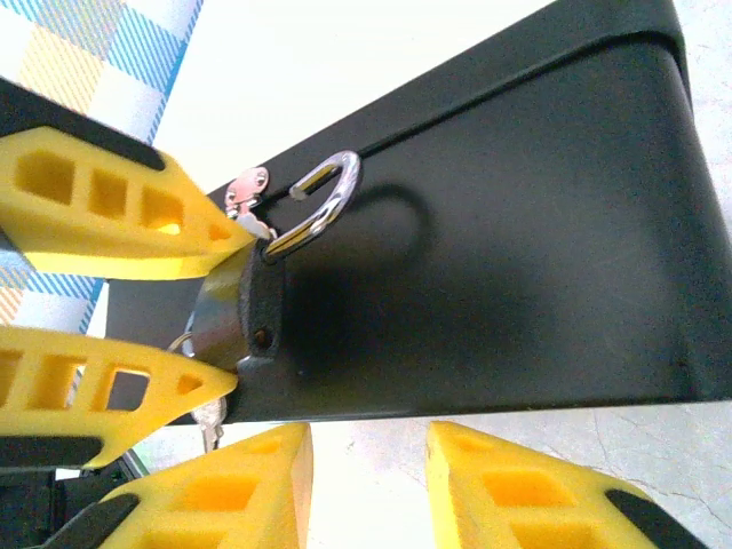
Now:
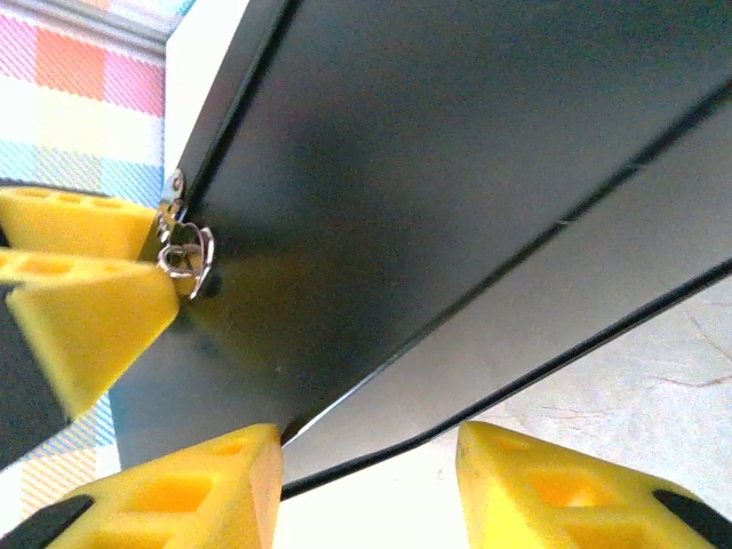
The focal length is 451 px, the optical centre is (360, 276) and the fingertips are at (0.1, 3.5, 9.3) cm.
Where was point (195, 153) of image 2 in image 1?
[286, 169]
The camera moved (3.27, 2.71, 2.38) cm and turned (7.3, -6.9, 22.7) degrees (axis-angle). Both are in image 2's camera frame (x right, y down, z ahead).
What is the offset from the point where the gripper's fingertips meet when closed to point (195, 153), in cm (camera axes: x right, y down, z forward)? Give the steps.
Match in image 1: (286, 169)
Lens distortion: small
With the camera's turn undone = (286, 169) rotated by (-7.3, 6.9, -22.7) degrees = (317, 253)
Parallax in x = 317 - 195 = 122 px
Pixels from centre = 317 - 360 = -43 px
Depth = (focal length × move right - pixels from centre × move ahead) / parallax = (451 × 3.27 - (-43) × 2.38) / 122 = (1474.77 - (-102.34)) / 122 = 1577.11 / 122 = 12.9 cm
Right of the camera = (x - centre x) × depth / focal length = (195 - 360) × 12.9 / 451 = -4.7 cm
Down from the camera = (y - centre y) × depth / focal length = (153 - 276) × 12.9 / 451 = -3.5 cm
Offset = (right, down, depth) - fingertips = (-4.7, -3.5, 12.9) - (0.1, 3.5, 9.3) = (-4.8, -7.0, 3.6) cm
Would the fingertips close on that exact spot? no
